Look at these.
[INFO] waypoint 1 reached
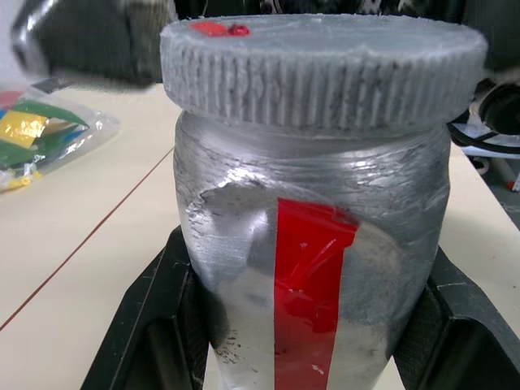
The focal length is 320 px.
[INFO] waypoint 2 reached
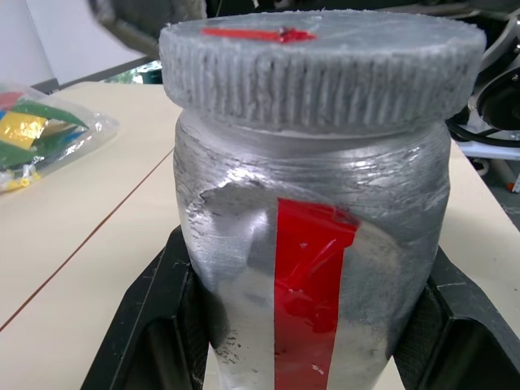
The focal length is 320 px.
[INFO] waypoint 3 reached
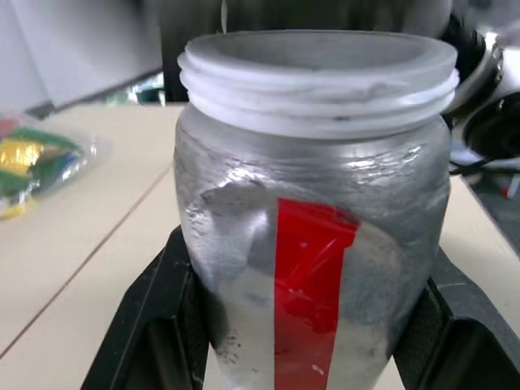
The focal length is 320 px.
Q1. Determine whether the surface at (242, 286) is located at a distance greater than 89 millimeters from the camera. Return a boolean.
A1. False

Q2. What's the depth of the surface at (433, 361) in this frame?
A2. 61 millimeters

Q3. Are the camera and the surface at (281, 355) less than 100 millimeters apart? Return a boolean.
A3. True

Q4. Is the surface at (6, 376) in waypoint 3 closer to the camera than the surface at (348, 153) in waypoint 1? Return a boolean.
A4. False

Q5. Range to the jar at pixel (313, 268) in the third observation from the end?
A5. 55 millimeters

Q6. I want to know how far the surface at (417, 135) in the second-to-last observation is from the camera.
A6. 53 millimeters

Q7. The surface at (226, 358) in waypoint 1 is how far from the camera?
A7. 72 millimeters

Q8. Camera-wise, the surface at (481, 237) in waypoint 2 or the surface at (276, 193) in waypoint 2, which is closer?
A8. The surface at (276, 193) in waypoint 2

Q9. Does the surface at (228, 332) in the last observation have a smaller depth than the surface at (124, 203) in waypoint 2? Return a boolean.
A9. True

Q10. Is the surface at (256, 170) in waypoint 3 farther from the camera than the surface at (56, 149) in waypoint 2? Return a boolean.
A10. False

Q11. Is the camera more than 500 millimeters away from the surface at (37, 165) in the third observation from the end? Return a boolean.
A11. False

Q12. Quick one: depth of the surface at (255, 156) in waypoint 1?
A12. 53 millimeters

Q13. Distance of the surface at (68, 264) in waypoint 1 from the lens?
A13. 255 millimeters

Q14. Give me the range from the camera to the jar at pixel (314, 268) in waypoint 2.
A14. 54 millimeters

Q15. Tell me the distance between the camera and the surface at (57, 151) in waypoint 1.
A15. 356 millimeters

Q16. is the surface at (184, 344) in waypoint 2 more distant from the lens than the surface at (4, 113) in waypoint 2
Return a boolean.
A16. False

